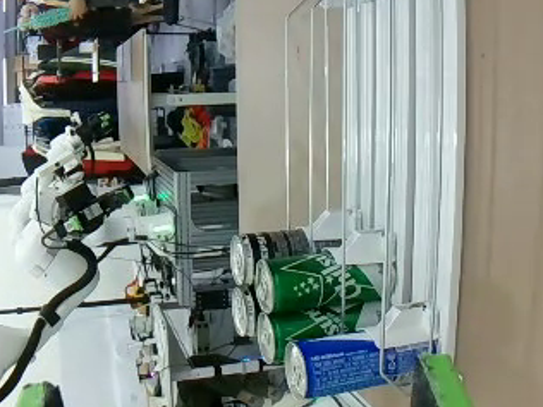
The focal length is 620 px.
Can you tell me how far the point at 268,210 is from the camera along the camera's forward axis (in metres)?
1.01

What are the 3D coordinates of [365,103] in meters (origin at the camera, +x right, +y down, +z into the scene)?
(0.100, -0.107, 0.660)

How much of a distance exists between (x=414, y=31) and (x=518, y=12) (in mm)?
138

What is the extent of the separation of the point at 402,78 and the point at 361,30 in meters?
0.10

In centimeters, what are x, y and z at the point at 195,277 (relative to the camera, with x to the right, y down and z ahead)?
(-35.9, 34.7, 291.0)

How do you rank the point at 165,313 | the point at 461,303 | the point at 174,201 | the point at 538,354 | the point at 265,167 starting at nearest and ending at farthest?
the point at 538,354 → the point at 461,303 → the point at 265,167 → the point at 174,201 → the point at 165,313

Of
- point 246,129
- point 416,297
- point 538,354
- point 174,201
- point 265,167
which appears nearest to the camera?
point 538,354

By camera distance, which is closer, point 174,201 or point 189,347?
point 174,201

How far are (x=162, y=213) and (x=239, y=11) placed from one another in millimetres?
1784

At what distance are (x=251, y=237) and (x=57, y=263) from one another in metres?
0.59

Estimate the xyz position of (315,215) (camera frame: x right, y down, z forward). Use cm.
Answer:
(5.8, 1.6, 83.0)

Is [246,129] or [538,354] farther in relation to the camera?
[246,129]

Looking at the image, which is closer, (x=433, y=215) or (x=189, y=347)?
(x=433, y=215)

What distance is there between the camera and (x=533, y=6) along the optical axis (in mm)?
412

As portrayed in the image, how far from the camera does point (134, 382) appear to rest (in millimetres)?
3090

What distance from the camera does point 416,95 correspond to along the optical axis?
1.857 ft

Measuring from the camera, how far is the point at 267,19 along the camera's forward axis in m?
0.96

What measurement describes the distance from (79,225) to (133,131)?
1792mm

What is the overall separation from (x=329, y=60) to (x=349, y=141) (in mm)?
119

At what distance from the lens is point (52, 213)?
1.06m

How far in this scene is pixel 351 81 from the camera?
0.69m

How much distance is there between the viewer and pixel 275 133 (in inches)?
37.81

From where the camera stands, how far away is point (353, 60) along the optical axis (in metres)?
0.68
